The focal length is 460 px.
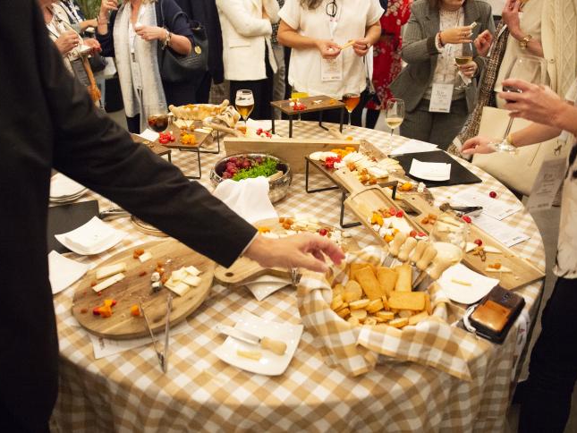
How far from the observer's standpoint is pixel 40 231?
89cm

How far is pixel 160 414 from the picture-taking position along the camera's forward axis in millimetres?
1079

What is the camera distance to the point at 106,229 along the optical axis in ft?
5.36

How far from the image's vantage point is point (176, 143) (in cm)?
215

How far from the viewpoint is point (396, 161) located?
2110 mm

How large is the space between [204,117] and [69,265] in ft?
4.59

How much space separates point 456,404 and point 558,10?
1813 millimetres

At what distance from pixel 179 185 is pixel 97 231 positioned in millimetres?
708

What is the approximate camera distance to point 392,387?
1087 mm

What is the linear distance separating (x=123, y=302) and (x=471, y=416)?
1007 mm

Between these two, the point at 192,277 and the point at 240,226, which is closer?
the point at 240,226

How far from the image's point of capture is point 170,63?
11.0ft

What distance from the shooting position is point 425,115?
315cm

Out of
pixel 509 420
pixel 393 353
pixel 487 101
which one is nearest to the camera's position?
pixel 393 353

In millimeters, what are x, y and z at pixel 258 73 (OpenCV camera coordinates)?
(-257, -1238, 3992)

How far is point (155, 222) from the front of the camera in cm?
107

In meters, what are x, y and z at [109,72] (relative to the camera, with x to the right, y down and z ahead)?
(-2.18, -1.76, 5.53)

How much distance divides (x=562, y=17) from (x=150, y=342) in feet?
7.10

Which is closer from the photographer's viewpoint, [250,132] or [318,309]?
[318,309]

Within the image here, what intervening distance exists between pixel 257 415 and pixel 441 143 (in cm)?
263

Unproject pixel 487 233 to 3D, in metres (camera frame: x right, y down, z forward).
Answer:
(0.71, 0.06, 1.66)

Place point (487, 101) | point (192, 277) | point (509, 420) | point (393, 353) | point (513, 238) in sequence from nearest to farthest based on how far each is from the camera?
point (393, 353)
point (192, 277)
point (513, 238)
point (509, 420)
point (487, 101)

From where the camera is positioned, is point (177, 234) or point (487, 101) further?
point (487, 101)
